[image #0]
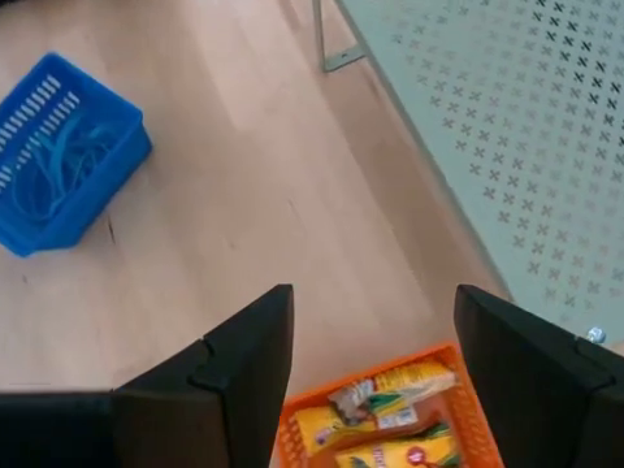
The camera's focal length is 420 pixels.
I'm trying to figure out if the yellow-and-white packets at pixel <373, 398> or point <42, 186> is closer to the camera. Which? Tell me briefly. The yellow-and-white packets at pixel <373, 398> sits closer.
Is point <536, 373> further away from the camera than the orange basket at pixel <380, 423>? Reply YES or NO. NO
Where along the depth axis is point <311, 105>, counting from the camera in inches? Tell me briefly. It's roughly 16.5 inches from the lens.
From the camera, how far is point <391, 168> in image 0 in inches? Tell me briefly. That's 15.7 inches.
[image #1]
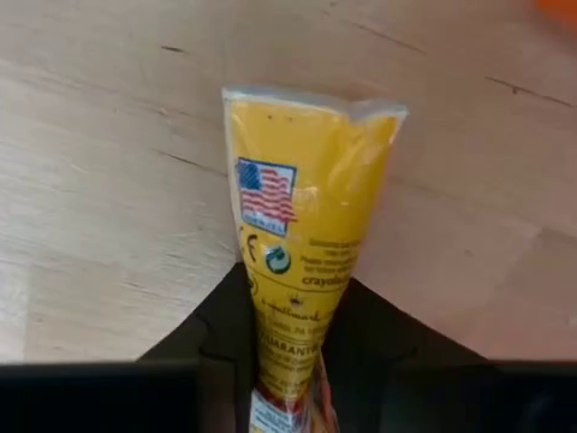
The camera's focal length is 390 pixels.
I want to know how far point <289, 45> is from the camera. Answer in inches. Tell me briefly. Point <289, 45> sits about 3.1 inches away.
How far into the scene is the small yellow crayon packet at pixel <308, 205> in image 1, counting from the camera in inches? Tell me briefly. Maybe 3.0 inches.
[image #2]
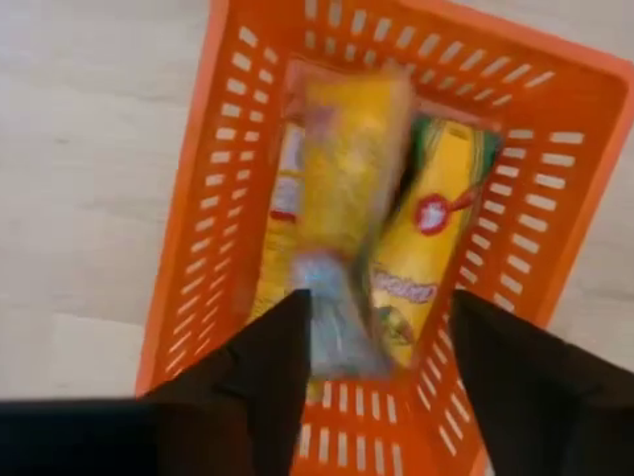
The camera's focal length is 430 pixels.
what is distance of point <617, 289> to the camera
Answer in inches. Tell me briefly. The depth is 7.0 inches.
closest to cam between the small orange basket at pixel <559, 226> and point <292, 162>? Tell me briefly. The small orange basket at pixel <559, 226> is in front.
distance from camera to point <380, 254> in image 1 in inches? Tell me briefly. Close to 4.1 inches.
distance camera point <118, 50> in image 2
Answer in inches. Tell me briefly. It's roughly 6.4 inches from the lens.
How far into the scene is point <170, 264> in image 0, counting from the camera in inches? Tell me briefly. Roughly 15.6 inches from the viewpoint.
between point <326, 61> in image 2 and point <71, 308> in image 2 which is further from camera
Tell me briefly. Point <71, 308> in image 2, it's more distant.
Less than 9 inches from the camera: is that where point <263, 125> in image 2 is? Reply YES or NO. YES
